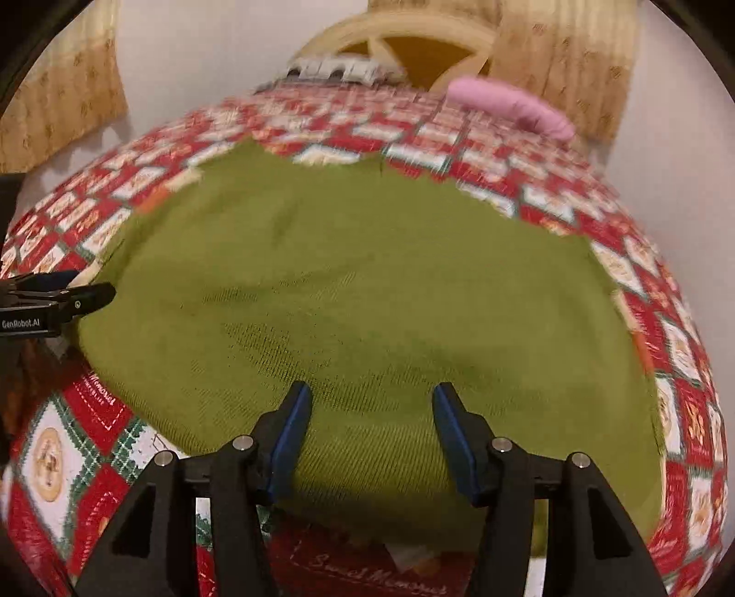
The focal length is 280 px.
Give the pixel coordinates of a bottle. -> I don't see any bottle in this image.
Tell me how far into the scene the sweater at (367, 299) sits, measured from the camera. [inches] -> 5.6 inches
